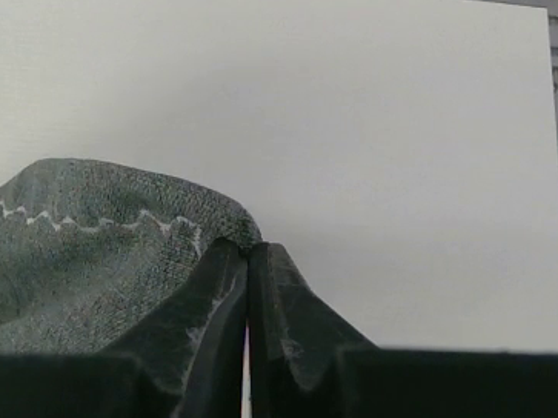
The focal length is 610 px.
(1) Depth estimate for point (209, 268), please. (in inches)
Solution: Roughly 4.6 inches
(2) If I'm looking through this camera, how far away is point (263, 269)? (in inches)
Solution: Roughly 4.6 inches
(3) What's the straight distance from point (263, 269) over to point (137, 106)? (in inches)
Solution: Roughly 13.3 inches
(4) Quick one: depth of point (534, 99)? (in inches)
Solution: Roughly 20.3 inches
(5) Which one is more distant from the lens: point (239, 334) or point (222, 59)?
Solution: Point (222, 59)
